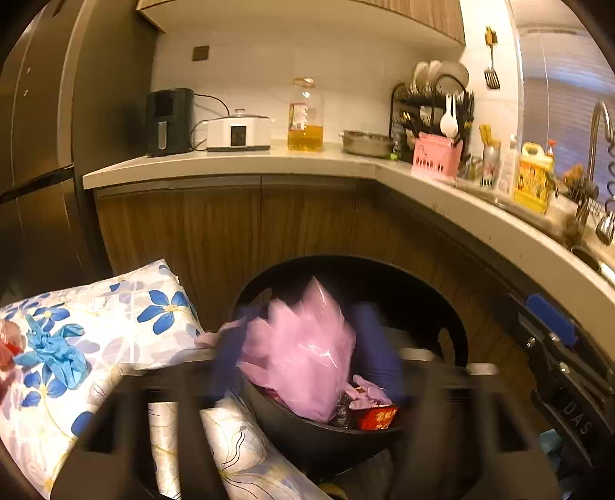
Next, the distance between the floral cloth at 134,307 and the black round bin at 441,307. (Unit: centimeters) 41.4
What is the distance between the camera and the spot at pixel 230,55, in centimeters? 84.2
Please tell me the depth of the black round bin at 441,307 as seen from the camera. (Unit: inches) 9.0
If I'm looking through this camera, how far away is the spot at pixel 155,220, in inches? 25.4
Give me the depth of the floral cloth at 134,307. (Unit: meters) 0.283
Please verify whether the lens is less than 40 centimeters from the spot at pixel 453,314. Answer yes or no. yes
